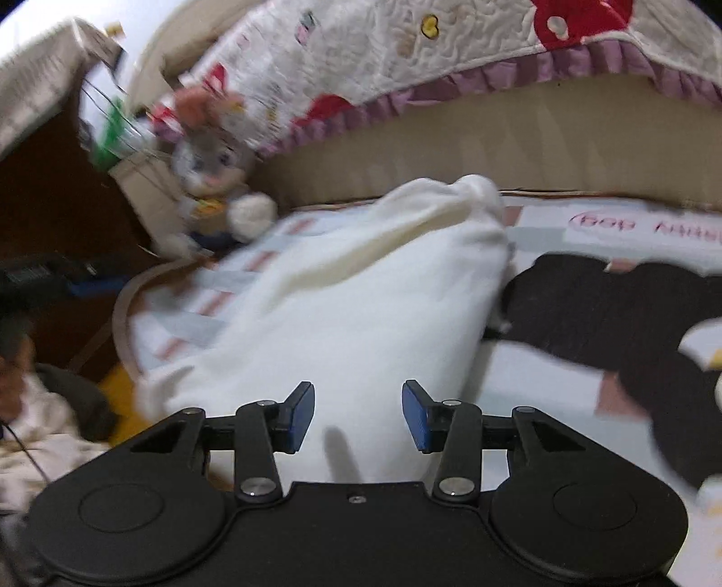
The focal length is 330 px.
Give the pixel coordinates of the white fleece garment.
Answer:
(361, 316)

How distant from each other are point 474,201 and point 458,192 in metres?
0.019

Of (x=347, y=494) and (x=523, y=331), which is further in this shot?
(x=523, y=331)

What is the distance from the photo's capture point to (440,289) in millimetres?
256

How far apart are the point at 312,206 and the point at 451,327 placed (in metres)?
0.666

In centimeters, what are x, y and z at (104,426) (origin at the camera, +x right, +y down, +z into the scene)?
(-37.6, 17.0, 38.1)

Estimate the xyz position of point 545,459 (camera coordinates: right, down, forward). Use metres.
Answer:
(0.042, 0.032, 0.060)

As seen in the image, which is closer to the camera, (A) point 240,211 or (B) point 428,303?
(B) point 428,303

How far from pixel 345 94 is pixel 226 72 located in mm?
435

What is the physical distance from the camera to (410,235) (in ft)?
0.993

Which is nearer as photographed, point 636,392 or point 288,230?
point 636,392

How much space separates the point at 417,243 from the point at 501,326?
0.360 ft

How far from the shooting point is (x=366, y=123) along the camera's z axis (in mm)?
561

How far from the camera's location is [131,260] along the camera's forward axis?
606mm

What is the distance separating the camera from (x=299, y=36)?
50.0 centimetres

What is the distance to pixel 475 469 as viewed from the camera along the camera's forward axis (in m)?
0.062

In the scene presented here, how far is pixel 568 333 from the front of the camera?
25.2cm

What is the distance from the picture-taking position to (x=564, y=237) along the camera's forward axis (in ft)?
1.168
